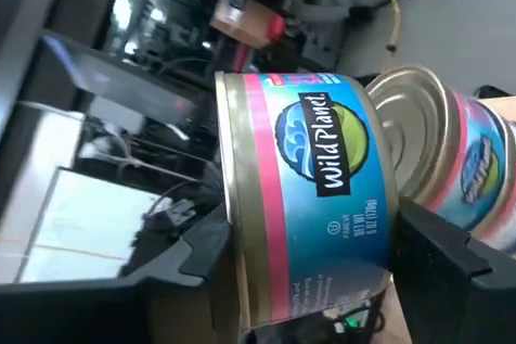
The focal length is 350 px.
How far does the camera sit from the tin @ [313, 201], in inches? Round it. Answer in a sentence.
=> It's 3 in away.
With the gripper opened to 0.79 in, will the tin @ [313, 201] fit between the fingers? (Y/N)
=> N
